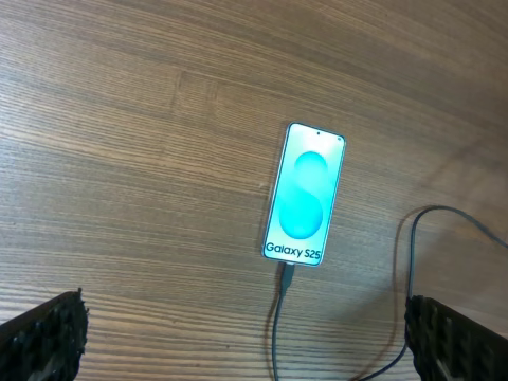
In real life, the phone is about 14.5 centimetres long.
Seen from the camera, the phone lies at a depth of 36.9 centimetres.
